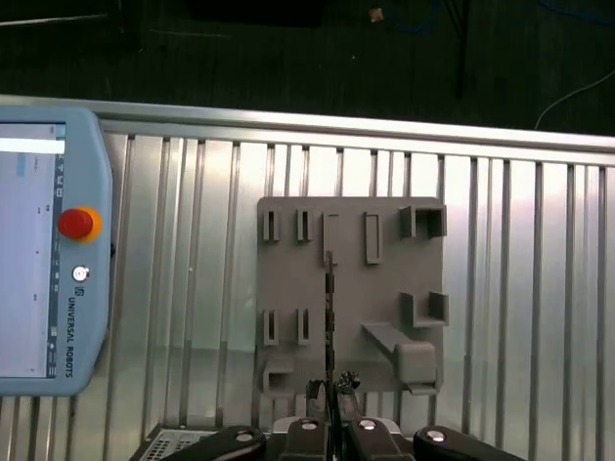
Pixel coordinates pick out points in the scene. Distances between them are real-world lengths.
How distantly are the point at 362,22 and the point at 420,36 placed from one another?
7.98 inches

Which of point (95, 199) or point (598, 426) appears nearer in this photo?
point (95, 199)

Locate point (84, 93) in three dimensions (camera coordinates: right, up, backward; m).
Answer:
(-0.714, 0.441, -1.231)

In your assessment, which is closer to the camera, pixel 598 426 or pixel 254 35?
pixel 598 426

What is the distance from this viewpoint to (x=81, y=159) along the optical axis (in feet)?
1.279

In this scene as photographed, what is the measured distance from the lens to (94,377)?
41.7 centimetres

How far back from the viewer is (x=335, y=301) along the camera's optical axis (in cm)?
42.9

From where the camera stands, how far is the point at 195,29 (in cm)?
126.1

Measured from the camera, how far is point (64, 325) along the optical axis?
1.248ft

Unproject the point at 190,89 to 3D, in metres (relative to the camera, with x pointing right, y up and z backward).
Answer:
(-0.377, 0.454, -1.243)

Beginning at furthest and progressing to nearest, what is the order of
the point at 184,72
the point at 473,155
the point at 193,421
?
the point at 184,72, the point at 473,155, the point at 193,421

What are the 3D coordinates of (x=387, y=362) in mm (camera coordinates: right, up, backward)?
(89, -147, -428)

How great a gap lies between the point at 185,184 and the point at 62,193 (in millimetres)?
122

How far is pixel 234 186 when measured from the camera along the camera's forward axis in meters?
0.438

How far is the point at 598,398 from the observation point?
1.462 ft

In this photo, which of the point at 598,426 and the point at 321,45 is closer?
the point at 598,426

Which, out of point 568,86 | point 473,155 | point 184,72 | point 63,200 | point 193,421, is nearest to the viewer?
point 63,200

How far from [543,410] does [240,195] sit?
1.398 ft

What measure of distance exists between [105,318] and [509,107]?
1378 mm

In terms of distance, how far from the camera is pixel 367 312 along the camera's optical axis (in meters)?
0.430

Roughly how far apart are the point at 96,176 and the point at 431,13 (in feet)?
4.308

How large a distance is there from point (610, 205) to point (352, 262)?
0.320 metres

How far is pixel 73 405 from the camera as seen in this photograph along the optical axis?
421mm
